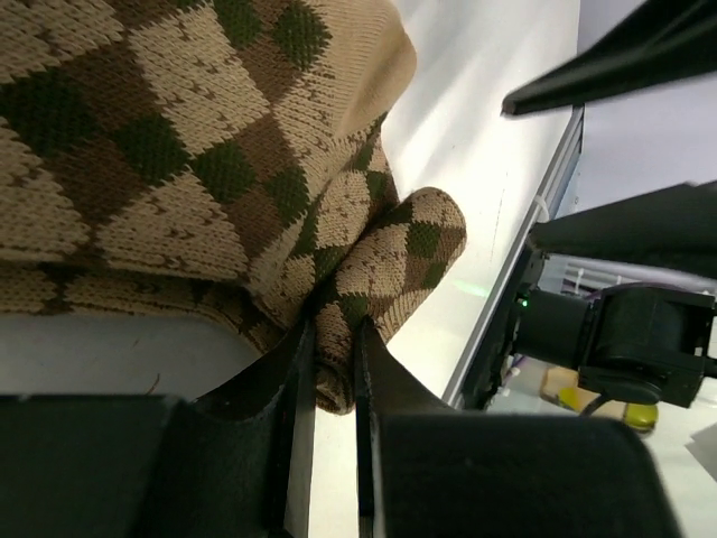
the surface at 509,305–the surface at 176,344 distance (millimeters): 323
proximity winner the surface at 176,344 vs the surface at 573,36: surface at 176,344
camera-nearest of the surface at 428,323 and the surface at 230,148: surface at 230,148
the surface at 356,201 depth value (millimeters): 146
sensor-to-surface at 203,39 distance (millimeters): 89
